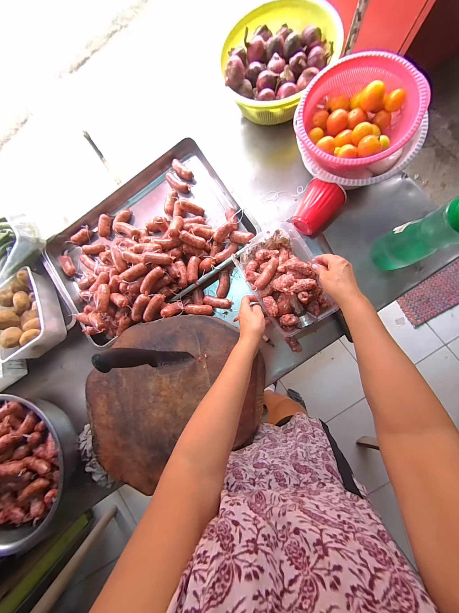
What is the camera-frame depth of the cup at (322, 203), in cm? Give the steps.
Opposite edges: (332, 183), (305, 235)
Real size across the view: about 15.1 cm
Size in pixels = sqrt((332 - 305)^2 + (235 - 183)^2) = 59 px
Focal length: about 220 px
Depth = focal length * real size / size in pixels = 220 * 15.1 / 59 = 56.3 cm
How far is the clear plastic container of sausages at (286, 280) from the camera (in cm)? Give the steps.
Opposite edges: (260, 232), (314, 323)
Real size across the view: about 25.2 cm
Size in pixels = sqrt((314 - 260)^2 + (323 - 232)^2) = 106 px
Depth = focal length * real size / size in pixels = 220 * 25.2 / 106 = 52.3 cm
